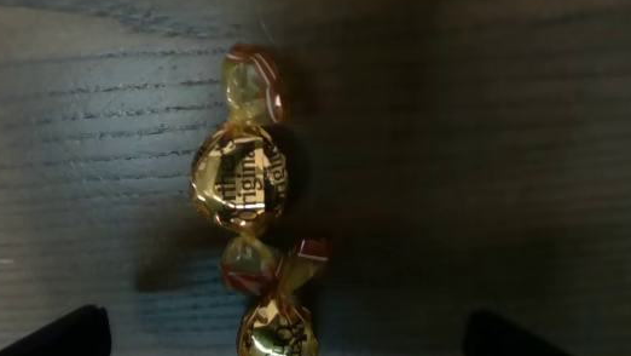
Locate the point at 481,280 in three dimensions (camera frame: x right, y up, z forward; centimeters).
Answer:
(4.5, -2.8, 10.9)

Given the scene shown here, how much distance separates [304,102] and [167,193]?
0.042 meters

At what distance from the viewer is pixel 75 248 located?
3.99 inches

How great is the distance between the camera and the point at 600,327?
114mm

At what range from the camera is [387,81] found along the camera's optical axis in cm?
9.7

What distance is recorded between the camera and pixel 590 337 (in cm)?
11.5

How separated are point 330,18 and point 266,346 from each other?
0.261 ft

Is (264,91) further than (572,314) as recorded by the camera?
No

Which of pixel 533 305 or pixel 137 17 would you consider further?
pixel 533 305

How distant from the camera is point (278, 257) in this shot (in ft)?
0.312

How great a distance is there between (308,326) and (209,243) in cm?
3.3

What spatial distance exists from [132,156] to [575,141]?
0.111 metres

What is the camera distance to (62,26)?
9.0 cm

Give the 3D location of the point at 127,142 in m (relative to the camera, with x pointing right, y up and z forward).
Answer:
(-0.047, 0.009, 0.097)

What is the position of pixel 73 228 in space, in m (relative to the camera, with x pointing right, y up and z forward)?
(-0.064, -0.013, 0.100)

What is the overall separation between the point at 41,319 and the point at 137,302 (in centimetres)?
2.8

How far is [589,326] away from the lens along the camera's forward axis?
0.114 metres

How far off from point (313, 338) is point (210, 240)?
3.7cm

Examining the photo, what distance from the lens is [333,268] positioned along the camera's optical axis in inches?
4.18

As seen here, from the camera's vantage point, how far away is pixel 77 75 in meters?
0.093

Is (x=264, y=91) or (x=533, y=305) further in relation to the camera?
(x=533, y=305)
